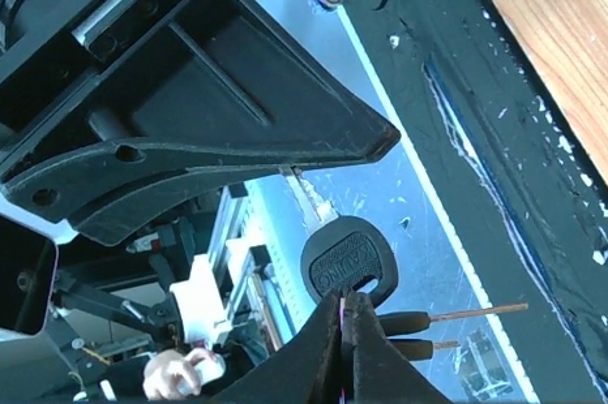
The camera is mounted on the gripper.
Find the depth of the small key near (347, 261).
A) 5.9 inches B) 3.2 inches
A)
